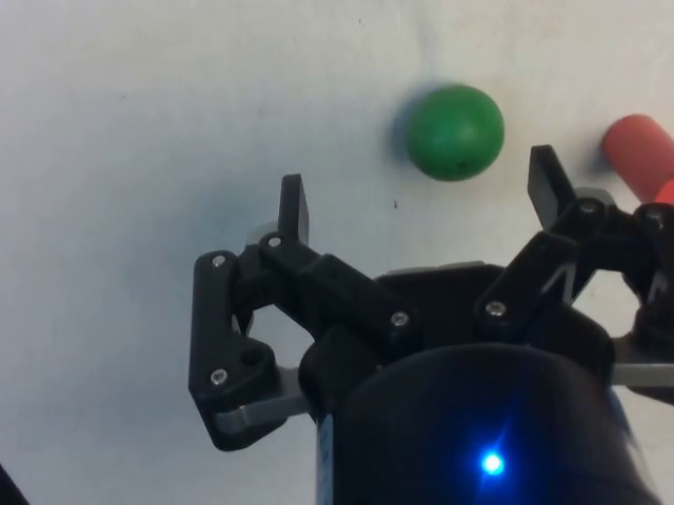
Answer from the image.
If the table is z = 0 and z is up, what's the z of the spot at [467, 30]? It's 0.0 inches up.
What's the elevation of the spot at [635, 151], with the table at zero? It's 1.1 inches up.
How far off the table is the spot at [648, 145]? Its height is 1.2 inches.
